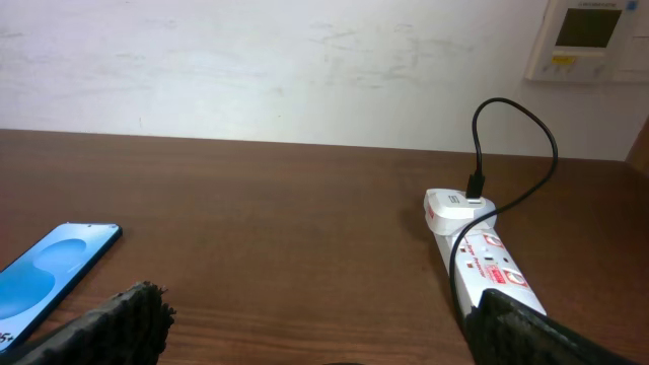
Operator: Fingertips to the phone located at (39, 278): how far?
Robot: About 13.4 inches
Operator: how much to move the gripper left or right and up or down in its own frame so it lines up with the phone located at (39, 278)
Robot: 10.4 inches to the left; 5.4 inches down
